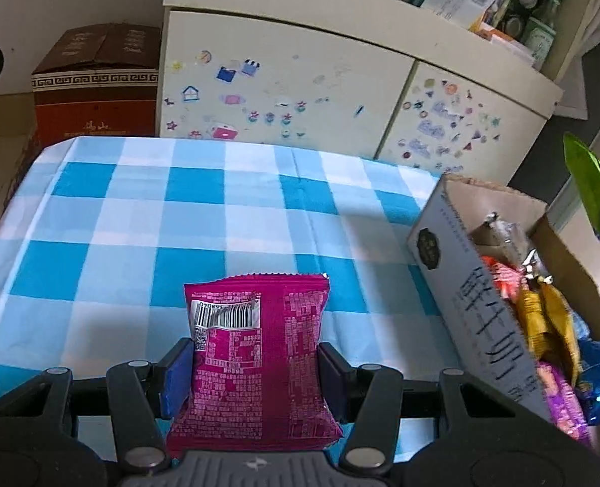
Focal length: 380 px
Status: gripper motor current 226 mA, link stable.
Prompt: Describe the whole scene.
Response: A table with a blue-and-white checked cloth fills most of the view, with a magenta packet between two black gripper fingers at the front. On the right is an open cardboard box full of colourful wrapped items. Behind the table are a pale cabinet covered in small stickers and a dark reddish-brown box.

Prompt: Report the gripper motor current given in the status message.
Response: 226 mA

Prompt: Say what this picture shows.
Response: A black gripper has a magenta packet between its fingers, over a table with a blue-and-white checked cloth.

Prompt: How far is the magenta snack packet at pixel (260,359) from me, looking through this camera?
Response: 13.9 cm

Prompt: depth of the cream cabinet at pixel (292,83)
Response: 36.6 cm

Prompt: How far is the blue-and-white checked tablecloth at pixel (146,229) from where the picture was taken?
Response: 28.1 cm

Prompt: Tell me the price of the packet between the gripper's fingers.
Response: Can't tell from the photo.

